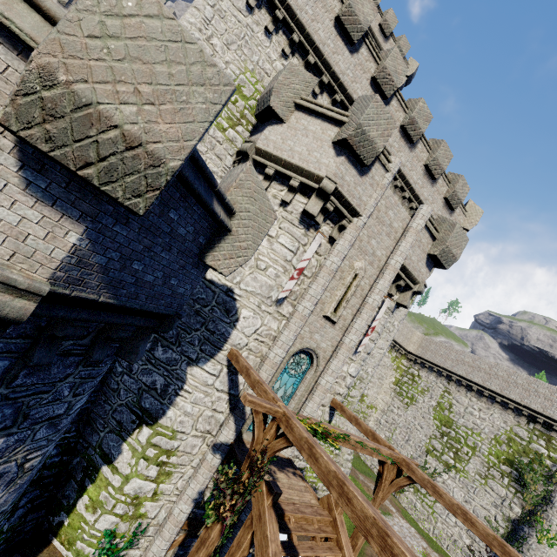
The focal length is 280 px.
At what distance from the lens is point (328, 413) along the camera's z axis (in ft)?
40.9

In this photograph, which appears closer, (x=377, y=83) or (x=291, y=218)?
(x=291, y=218)

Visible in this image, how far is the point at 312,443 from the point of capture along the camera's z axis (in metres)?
5.46

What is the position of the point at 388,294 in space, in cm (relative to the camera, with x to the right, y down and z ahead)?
(510, 75, 1291)

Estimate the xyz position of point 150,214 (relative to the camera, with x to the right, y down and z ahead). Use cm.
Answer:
(-184, -92, 399)

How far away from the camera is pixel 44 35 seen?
8.84 ft

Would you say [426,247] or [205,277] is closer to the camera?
[205,277]

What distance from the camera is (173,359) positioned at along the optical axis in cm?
942

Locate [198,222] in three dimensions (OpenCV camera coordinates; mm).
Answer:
(-1453, -1024, 5082)

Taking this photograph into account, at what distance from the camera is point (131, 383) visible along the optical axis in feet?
30.9

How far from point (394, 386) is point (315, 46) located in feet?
110

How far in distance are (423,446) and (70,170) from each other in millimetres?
35281

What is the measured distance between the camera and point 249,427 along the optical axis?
10.7 m

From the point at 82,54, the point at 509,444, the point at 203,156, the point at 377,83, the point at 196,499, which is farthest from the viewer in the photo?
the point at 509,444

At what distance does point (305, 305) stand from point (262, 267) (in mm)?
2074

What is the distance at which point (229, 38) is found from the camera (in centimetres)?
1073

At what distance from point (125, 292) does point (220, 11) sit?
38.9 feet

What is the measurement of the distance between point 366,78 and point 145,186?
15.0 metres

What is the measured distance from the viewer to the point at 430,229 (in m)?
12.6

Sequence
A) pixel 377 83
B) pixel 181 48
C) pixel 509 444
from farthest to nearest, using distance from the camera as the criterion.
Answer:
pixel 509 444 > pixel 377 83 > pixel 181 48

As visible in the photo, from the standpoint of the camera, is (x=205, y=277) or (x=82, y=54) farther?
(x=205, y=277)

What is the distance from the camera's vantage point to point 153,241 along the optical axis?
4332 millimetres

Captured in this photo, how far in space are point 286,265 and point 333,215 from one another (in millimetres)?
2680
